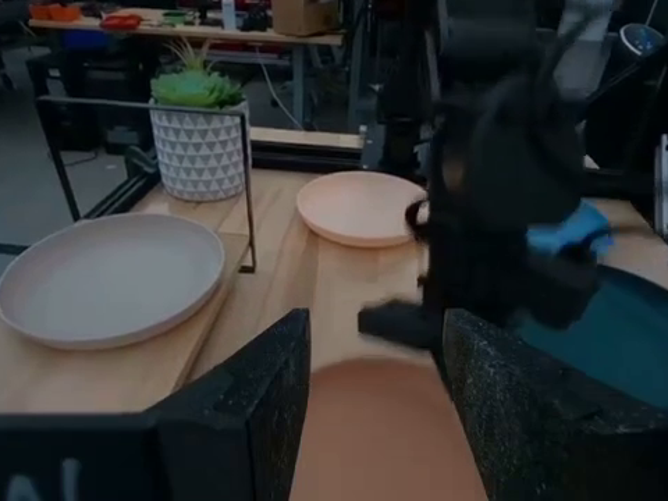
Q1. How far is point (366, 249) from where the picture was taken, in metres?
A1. approx. 0.563 metres

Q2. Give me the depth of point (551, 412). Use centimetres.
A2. approx. 6.2 centimetres

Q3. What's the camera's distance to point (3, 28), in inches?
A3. approx. 130.8 inches

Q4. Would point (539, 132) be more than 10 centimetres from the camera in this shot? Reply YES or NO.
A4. YES

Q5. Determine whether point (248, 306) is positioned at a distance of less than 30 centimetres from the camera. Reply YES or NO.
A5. NO

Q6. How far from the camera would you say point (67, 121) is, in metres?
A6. approx. 2.892 metres

